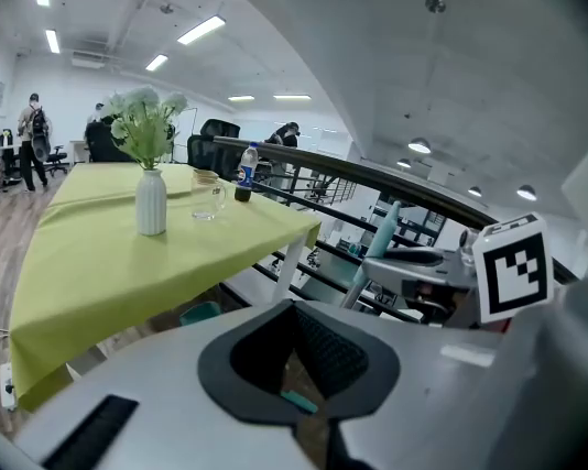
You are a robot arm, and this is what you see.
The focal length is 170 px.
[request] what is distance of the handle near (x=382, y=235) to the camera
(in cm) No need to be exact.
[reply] 19cm
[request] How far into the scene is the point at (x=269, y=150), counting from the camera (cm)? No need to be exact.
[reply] 81cm
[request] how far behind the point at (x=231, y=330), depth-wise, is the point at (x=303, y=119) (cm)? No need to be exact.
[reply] 456cm
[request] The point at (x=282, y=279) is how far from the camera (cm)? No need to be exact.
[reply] 77cm
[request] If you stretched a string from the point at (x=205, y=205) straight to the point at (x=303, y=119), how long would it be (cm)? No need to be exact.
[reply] 564cm
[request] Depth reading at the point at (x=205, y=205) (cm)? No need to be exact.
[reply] 38cm
